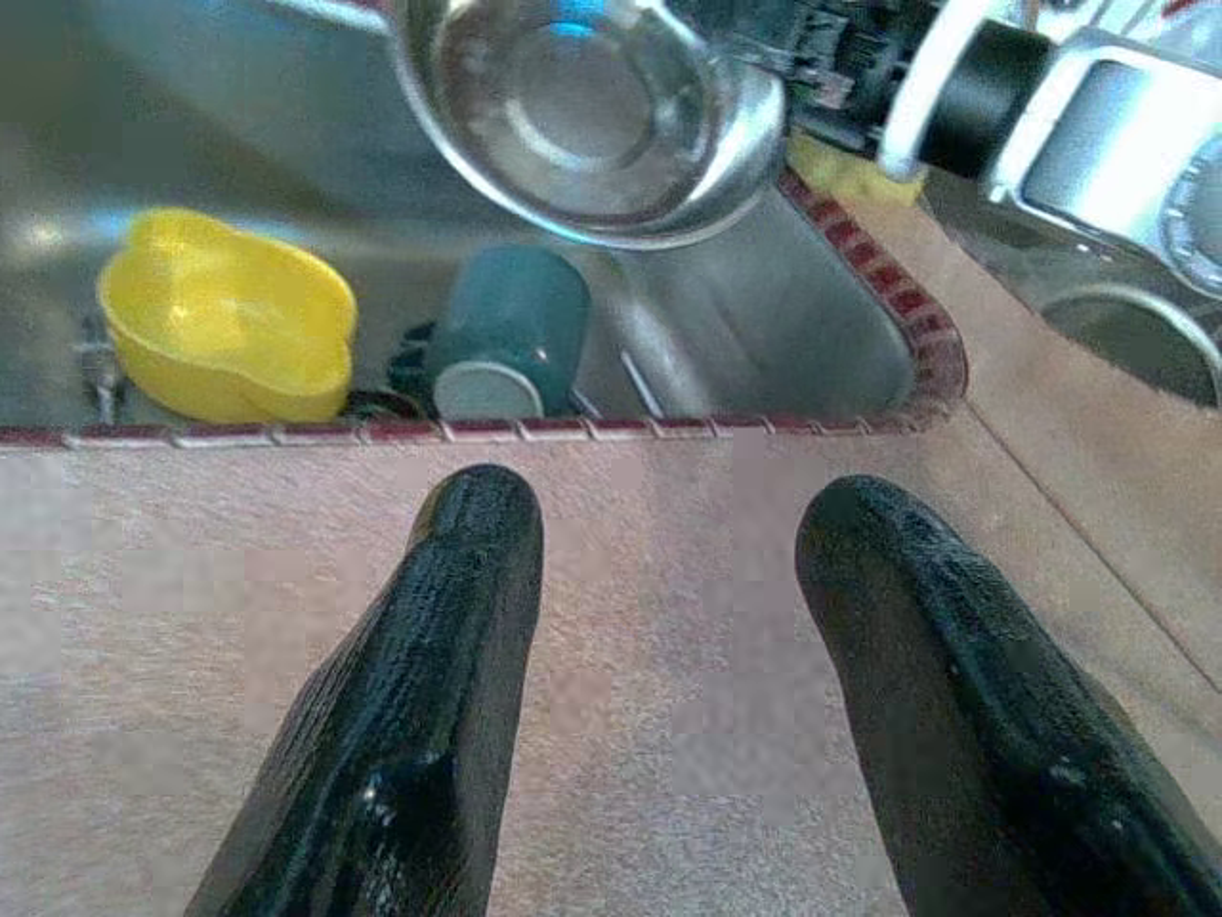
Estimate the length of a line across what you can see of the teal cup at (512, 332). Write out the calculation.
Physical size ≈ 8.2 cm
Opposite edges: (432, 332), (585, 332)
Size in pixels = 585 - 432 = 153 px
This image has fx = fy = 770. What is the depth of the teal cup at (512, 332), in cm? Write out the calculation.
Depth = focal length × physical size / size in pixels = 770 × 8.2 / 153 = 41.3 cm
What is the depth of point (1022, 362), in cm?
32.2
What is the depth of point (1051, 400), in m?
0.304
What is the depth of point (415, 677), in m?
0.064
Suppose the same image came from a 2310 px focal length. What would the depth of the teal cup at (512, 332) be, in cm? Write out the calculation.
Depth = focal length × physical size / size in pixels = 2310 × 8.2 / 153 = 123.8 cm
